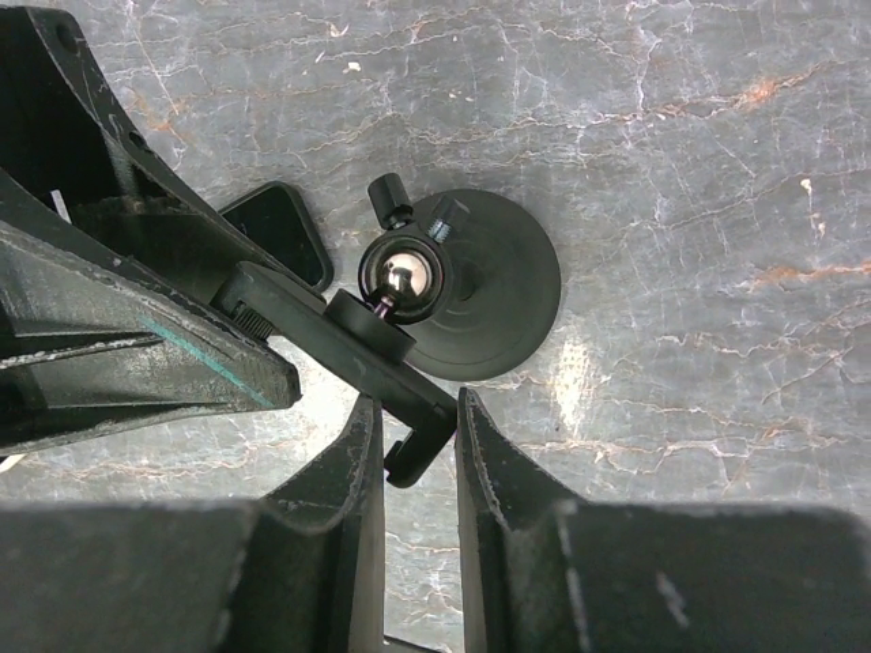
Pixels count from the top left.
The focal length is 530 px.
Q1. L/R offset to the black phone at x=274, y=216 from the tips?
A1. 3.7 inches left.

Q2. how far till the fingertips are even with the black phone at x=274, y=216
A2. 7.3 inches.

